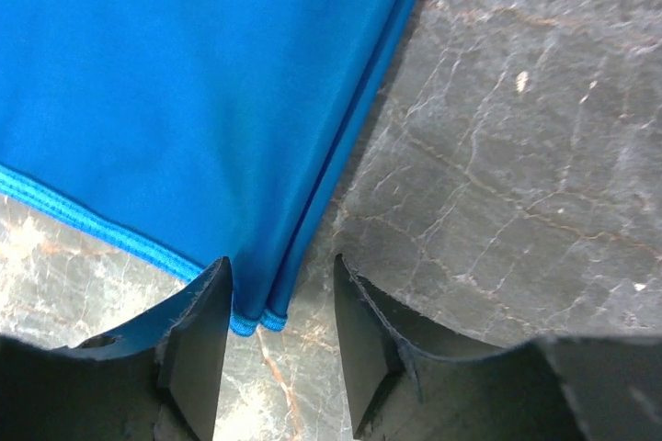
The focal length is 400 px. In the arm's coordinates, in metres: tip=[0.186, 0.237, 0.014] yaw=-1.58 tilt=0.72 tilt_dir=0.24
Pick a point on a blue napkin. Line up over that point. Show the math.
Blue napkin: pixel (160, 117)
Where the gripper would land: (284, 263)
Error right in the image: about -0.050 m
Error up in the image: about 0.056 m
Image right, in the arm's axes = (cos(yaw), sin(yaw)) = (cos(-1.58), sin(-1.58)) = (-0.009, -1.000)
Image up, in the arm's axes = (-sin(yaw), cos(yaw)) = (1.000, -0.009)
Move = error right * image right + error up * image up = -0.050 * (-0.009, -1.000) + 0.056 * (1.000, -0.009) = (0.056, 0.049) m
Target = tip + move = (0.186, 0.237) + (0.056, 0.049) = (0.242, 0.286) m
Length of the move = sqrt(0.056^2 + 0.049^2) = 0.074 m
Lined up to begin with (within 0.02 m)? 0.074 >= 0.02, so no
